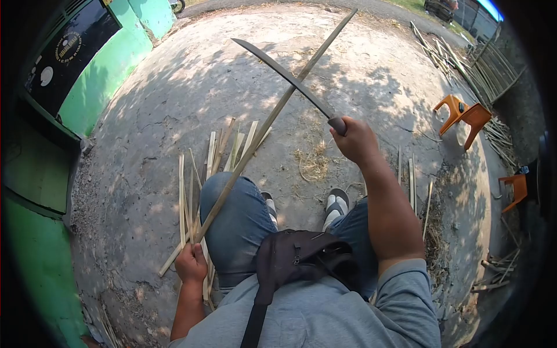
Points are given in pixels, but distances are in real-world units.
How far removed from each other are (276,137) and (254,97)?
0.31 m

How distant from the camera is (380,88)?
3.233 ft

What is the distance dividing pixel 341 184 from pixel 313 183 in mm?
139

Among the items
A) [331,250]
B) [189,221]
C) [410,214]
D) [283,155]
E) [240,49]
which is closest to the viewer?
[410,214]

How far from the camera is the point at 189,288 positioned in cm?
33.7

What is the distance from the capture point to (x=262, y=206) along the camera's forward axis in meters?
0.44

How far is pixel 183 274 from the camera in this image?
0.35 m

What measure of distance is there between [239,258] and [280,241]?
109mm

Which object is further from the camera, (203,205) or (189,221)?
(189,221)

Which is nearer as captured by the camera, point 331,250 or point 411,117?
point 331,250

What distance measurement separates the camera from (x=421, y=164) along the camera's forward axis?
2.596ft

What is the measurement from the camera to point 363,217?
0.40m

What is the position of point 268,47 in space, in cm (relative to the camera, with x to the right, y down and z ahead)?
(-8.7, -106.2, 117.1)

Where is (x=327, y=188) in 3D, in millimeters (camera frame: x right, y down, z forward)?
(221, 49, 808)

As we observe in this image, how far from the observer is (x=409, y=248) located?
0.26 meters

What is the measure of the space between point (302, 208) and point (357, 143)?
1.608ft

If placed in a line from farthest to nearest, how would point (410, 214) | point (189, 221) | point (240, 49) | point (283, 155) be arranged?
point (240, 49), point (283, 155), point (189, 221), point (410, 214)

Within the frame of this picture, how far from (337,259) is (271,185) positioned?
533 millimetres

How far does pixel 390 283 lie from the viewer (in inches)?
9.00

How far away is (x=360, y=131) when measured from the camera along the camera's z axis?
33.6 cm

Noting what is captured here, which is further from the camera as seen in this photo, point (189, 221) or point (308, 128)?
point (308, 128)

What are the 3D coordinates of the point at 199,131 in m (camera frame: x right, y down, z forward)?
(-0.457, -0.261, 0.921)

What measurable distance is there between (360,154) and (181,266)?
19.31 inches
